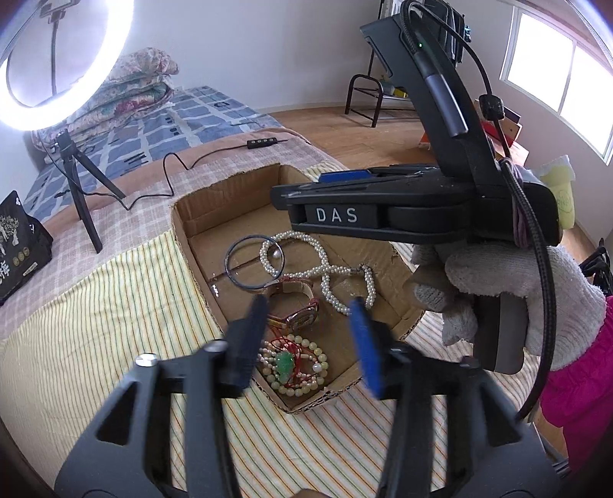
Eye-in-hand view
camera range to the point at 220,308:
0.230 m
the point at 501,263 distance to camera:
0.066 m
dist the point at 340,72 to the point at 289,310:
2.119 m
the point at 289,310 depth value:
0.239 m
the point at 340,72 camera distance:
1.661 m
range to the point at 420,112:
0.074 m
